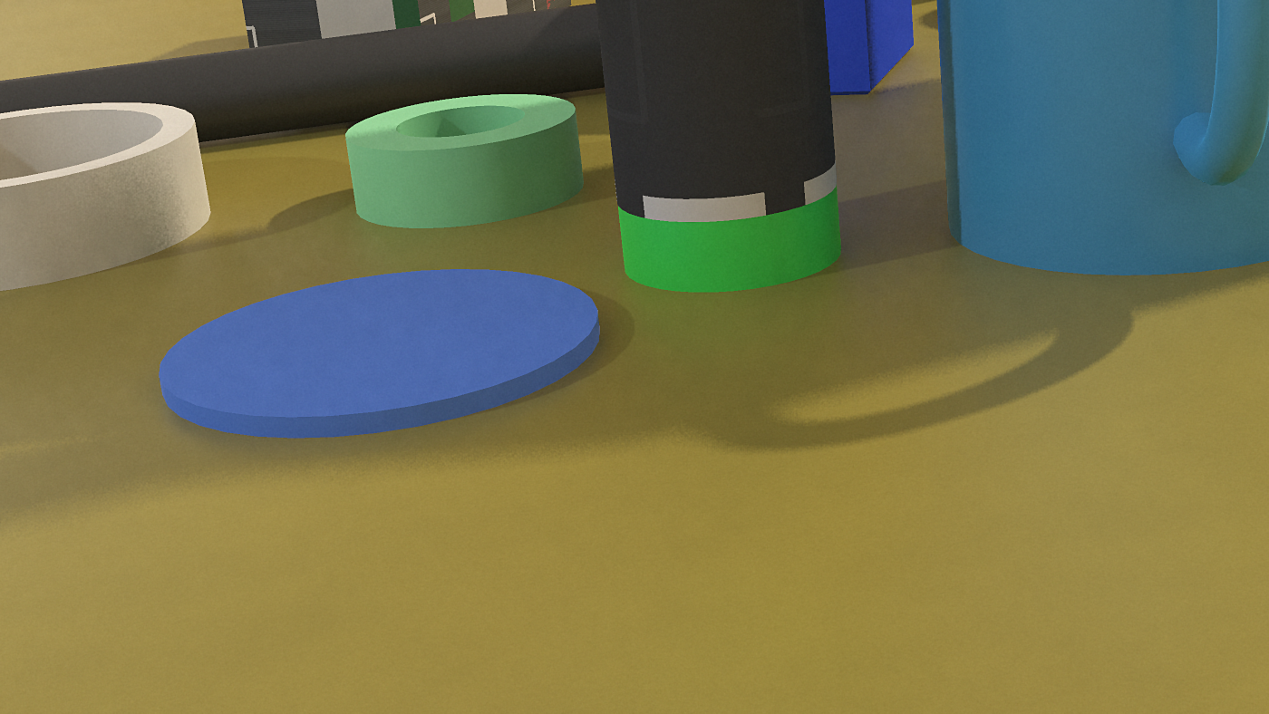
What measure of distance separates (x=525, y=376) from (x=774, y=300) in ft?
0.208

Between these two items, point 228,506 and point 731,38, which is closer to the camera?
point 228,506

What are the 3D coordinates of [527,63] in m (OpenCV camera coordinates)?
(-0.031, -0.085, 0.607)

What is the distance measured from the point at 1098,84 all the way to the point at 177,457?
18.6 centimetres

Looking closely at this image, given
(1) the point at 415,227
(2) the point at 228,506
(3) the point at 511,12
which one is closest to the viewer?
(2) the point at 228,506

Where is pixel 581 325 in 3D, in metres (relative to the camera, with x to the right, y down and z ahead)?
(-0.010, -0.006, 0.402)

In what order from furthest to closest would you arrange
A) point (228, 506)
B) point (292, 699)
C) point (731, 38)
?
point (731, 38) → point (228, 506) → point (292, 699)

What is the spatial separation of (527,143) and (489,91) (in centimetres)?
12.1

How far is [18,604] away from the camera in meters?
0.315

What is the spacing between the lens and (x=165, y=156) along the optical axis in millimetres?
500

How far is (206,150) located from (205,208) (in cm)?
8.3

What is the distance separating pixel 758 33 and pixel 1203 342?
10.5 cm

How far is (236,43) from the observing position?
766mm

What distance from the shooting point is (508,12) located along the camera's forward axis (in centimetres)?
71.4

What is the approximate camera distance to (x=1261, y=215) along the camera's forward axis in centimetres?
40.6

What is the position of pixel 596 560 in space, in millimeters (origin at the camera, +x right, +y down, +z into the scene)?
(-6, 30, 309)

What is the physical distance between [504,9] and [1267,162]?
359 millimetres

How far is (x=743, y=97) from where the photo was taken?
1.355 ft

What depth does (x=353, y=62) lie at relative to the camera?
0.600 m

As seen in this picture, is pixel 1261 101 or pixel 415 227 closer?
pixel 1261 101

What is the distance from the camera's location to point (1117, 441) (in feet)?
1.089

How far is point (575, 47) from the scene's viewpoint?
608 mm

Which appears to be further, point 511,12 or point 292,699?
point 511,12
